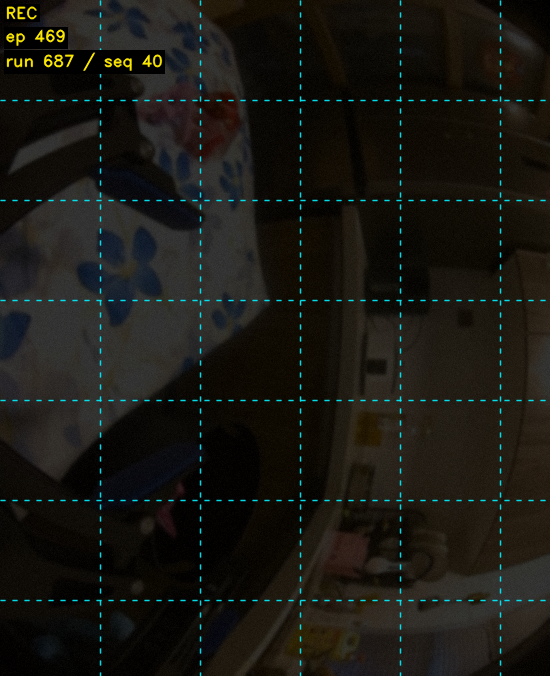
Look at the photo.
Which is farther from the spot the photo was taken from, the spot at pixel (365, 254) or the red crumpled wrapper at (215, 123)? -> spot at pixel (365, 254)
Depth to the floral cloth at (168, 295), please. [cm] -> 28.6
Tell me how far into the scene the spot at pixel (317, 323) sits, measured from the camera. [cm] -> 82.5
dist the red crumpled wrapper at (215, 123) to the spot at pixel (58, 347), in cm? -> 29.4
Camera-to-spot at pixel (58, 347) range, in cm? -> 15.8
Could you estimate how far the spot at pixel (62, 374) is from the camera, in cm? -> 16.3
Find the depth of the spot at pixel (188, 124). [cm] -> 22.5
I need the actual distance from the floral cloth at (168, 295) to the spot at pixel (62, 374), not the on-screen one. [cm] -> 15.4
